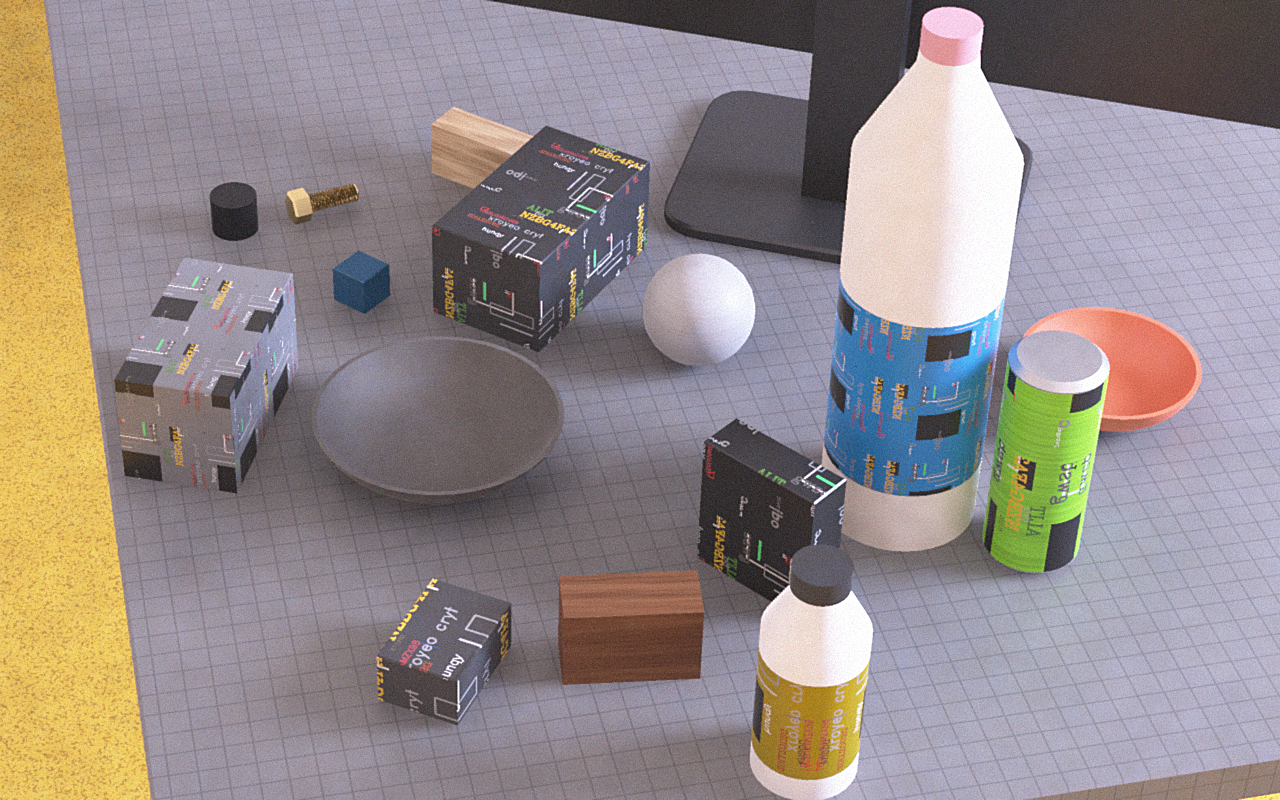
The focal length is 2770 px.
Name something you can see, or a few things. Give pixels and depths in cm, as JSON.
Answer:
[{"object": "ball", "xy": [698, 309], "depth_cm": 161.1}, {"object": "cylinder", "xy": [234, 211], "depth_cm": 172.8}]

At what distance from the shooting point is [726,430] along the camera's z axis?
4.845ft

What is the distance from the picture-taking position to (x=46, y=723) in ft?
8.583

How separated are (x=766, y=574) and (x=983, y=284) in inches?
7.75

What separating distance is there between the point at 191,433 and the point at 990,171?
1.526 ft

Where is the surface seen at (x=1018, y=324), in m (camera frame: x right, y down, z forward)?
(0.232, -0.046, 1.699)

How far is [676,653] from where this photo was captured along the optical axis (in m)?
1.436

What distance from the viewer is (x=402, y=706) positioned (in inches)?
56.06

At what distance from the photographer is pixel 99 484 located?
2888mm

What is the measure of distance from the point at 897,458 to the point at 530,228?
0.951ft

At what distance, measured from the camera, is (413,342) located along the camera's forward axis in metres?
1.615

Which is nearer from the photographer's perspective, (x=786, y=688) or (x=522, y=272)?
(x=786, y=688)

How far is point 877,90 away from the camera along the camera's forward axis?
5.645 feet

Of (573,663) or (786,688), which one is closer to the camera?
(786,688)

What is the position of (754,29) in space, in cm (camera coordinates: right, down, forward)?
(7.2, -23.3, 174.8)

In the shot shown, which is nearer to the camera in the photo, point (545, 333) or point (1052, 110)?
point (545, 333)

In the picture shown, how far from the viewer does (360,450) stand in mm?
1574

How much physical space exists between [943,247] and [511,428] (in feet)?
1.021
